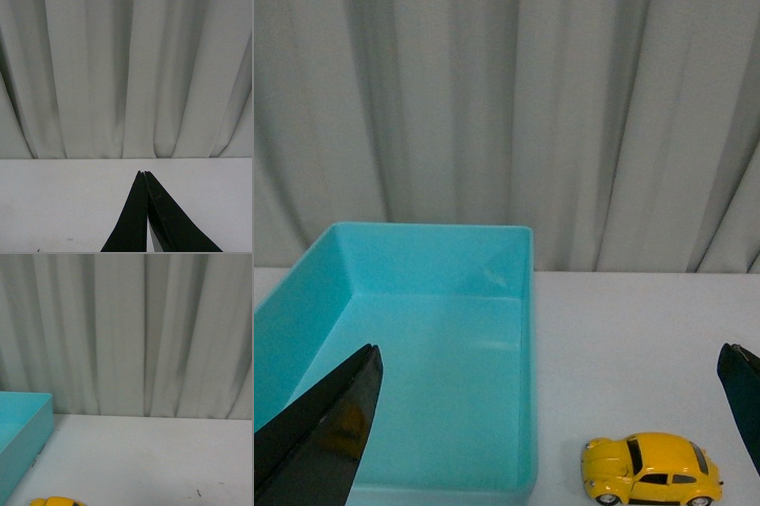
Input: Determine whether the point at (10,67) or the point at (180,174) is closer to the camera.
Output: point at (10,67)
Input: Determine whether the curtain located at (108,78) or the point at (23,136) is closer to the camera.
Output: curtain located at (108,78)
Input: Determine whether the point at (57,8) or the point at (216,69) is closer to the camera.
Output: point at (57,8)
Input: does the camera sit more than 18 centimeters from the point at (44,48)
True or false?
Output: true
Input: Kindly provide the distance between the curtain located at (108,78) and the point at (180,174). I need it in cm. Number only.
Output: 28.8
